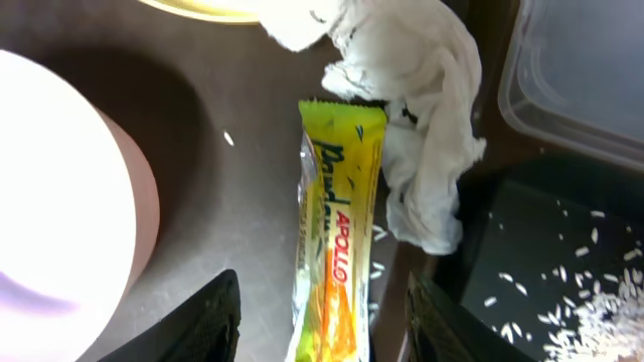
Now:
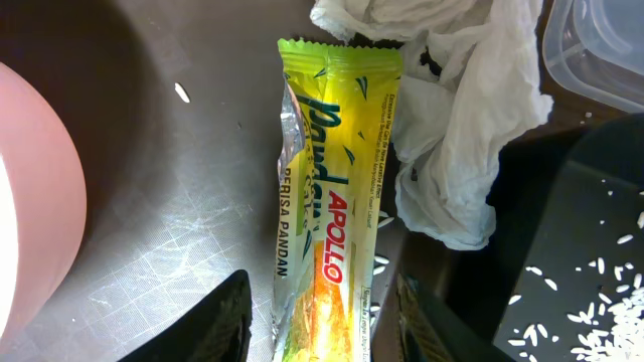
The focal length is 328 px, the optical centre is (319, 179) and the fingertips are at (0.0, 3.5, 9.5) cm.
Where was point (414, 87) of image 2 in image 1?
[396, 134]
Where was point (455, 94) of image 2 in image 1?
[425, 138]
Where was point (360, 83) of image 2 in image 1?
[358, 130]
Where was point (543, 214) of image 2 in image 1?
[489, 224]
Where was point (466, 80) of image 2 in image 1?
[430, 130]
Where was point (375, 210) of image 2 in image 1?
[369, 223]
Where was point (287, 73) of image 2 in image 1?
[305, 124]
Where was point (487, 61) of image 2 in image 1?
[440, 118]
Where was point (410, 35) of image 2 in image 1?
[393, 96]
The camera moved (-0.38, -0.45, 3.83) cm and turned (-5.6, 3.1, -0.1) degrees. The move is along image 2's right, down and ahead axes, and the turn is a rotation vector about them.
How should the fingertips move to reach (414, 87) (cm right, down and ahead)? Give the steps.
In image 1: (396, 134)
Lens distortion: small
Corrected for the turn = (396, 134) rotated by (5.6, -3.1, 0.1) degrees = (379, 102)
Parallax in x = 379 - 414 = -35 px
Pixels from centre = 379 - 319 = 60 px
Depth = (focal length * move right - pixels from centre * move ahead) / parallax = (328 * (-0.38) - 60 * 3.83) / (-35) = (-124.64 - 229.8) / (-35) = -354.44 / (-35) = 10.1 cm
Right of the camera = (x - centre x) * depth / focal length = (414 - 319) * 10.1 / 328 = 2.9 cm
Down from the camera = (y - centre y) * depth / focal length = (87 - 179) * 10.1 / 328 = -2.8 cm
From the fingertips = (right, down, depth) - fingertips = (2.9, -2.8, 10.1) - (0.0, 3.5, 9.5) = (2.9, -6.3, 0.6) cm
Between the fingers? no
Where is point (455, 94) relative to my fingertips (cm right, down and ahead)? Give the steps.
In image 1: (425, 138)
Lens distortion: small
Corrected for the turn = (425, 138) rotated by (5.6, -3.1, 0.1) degrees = (407, 106)
Parallax in x = 407 - 455 = -48 px
Pixels from centre = 407 - 319 = 88 px
Depth = (focal length * move right - pixels from centre * move ahead) / parallax = (328 * (-0.38) - 88 * 3.83) / (-48) = (-124.64 - 337.04) / (-48) = -461.68 / (-48) = 9.6 cm
Right of the camera = (x - centre x) * depth / focal length = (455 - 319) * 9.6 / 328 = 4.0 cm
Down from the camera = (y - centre y) * depth / focal length = (94 - 179) * 9.6 / 328 = -2.5 cm
From the fingertips = (right, down, depth) - fingertips = (4.0, -2.5, 9.6) - (0.0, 3.5, 9.5) = (4.0, -6.0, 0.1) cm
Between the fingers? no
